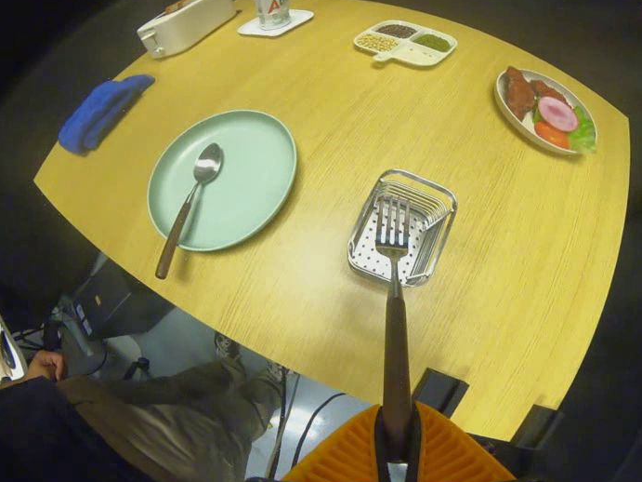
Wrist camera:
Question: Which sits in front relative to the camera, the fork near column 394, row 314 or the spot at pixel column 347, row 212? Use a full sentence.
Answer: Between the spot at pixel column 347, row 212 and the fork near column 394, row 314, the nearer to the camera turns out to be the fork near column 394, row 314.

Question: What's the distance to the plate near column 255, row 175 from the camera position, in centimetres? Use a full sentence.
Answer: From the viewpoint of this photo, the plate near column 255, row 175 is 37.7 centimetres away.

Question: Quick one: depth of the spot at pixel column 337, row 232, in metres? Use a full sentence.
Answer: The range from the camera to the spot at pixel column 337, row 232 is 0.353 metres.

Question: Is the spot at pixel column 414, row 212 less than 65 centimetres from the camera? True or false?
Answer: true

